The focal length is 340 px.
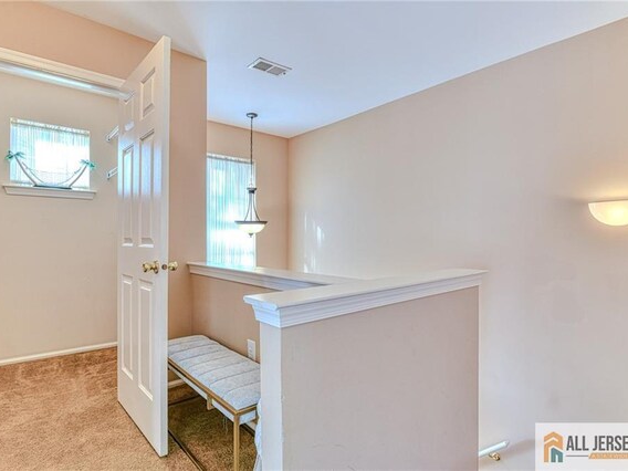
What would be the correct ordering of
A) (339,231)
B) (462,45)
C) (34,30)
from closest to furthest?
1. (34,30)
2. (462,45)
3. (339,231)

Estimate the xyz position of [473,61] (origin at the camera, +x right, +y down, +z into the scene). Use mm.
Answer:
(1336, -1451, 2787)

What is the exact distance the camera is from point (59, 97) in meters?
3.09

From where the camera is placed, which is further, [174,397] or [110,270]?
[110,270]

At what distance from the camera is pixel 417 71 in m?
2.97

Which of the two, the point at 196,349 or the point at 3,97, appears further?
the point at 3,97

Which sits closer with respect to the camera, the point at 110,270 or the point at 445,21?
the point at 445,21

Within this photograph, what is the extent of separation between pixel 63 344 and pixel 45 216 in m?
1.14

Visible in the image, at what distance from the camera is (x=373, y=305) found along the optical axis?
1.34m

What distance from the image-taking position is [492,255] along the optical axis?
284 centimetres

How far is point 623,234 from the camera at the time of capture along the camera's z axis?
2.18m

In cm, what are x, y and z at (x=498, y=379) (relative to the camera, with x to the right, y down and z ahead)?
(153, 120, 277)

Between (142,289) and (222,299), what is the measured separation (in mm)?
593

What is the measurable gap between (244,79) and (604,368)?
11.9 feet

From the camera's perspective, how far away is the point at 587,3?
205 centimetres

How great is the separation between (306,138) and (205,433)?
392 cm

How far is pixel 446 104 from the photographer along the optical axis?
3.19 metres

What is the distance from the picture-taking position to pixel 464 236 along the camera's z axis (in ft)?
9.95

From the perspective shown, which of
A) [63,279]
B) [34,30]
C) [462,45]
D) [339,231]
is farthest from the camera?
[339,231]

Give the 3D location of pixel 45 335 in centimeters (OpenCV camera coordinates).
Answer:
(-231, 86, 298)

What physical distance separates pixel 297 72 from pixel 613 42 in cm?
230

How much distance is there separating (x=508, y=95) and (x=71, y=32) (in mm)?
3215

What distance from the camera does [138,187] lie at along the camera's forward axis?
1.96m
